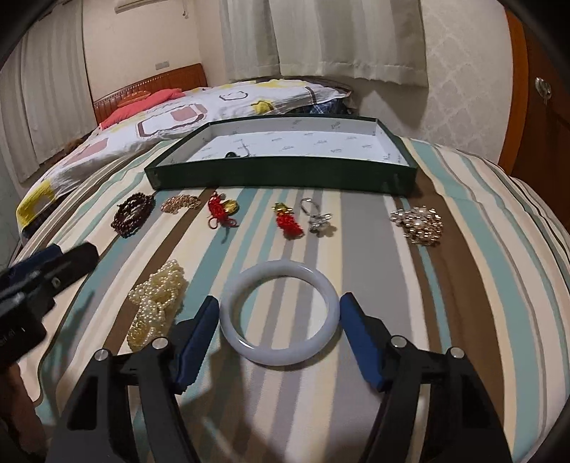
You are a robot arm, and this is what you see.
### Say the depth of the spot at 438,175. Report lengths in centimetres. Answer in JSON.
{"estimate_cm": 24.7}

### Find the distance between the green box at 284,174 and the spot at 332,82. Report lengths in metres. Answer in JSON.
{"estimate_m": 0.977}

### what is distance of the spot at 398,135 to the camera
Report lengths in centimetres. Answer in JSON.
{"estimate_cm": 79.3}

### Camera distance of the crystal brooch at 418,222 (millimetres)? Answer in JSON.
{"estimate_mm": 161}

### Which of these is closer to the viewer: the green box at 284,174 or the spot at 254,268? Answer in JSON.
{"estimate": "spot at 254,268"}

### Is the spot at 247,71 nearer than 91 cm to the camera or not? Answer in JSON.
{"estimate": false}

